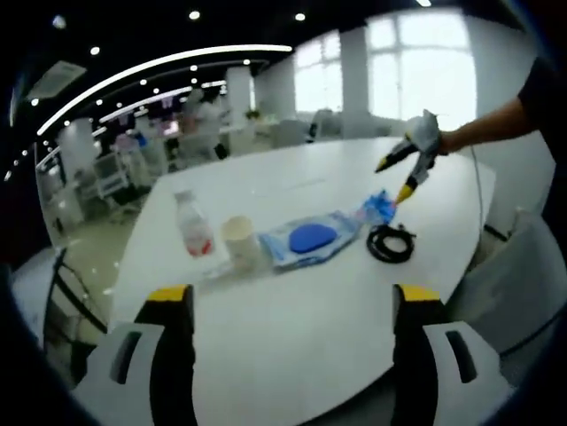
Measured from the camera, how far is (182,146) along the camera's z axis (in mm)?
1839

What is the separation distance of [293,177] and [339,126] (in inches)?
77.58

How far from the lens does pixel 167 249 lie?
0.389m

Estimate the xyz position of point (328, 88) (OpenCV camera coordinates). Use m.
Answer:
(0.753, -2.411, 3.188)

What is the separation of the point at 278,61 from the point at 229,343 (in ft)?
19.491

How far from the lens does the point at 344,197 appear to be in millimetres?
582

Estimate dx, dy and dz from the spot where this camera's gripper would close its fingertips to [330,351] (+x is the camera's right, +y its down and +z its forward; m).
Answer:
(0.056, 0.143, 0.074)

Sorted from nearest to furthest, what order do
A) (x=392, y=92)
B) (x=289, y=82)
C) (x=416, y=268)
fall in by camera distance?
(x=416, y=268)
(x=392, y=92)
(x=289, y=82)

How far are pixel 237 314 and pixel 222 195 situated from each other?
0.463 meters

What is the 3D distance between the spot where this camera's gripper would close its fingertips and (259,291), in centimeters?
20.3

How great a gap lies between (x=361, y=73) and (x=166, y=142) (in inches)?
121.45

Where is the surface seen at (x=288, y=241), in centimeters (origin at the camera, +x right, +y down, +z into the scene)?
(-0.5, 7.1, 39.6)

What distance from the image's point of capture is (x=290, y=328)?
235mm

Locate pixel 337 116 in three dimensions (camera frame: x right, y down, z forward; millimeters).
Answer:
(639, -1240, 2287)

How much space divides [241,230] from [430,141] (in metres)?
0.397

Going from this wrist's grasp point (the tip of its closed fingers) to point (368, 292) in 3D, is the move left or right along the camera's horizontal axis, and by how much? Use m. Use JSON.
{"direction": "right", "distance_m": 0.135}

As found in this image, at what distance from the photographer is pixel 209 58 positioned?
349.4cm

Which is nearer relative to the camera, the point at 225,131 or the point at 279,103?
the point at 225,131

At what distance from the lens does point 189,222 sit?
26.2 cm

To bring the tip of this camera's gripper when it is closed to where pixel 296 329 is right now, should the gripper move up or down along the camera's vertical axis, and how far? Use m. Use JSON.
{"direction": "down", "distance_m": 0.125}

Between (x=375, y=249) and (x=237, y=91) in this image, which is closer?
(x=375, y=249)

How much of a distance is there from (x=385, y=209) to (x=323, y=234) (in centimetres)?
20.4

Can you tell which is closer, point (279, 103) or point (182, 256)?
point (182, 256)

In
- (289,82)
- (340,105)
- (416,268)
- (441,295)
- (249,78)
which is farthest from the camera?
(249,78)

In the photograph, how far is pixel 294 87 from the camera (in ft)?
13.335

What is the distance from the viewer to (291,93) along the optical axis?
4.242 meters

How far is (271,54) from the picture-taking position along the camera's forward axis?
4.139 meters
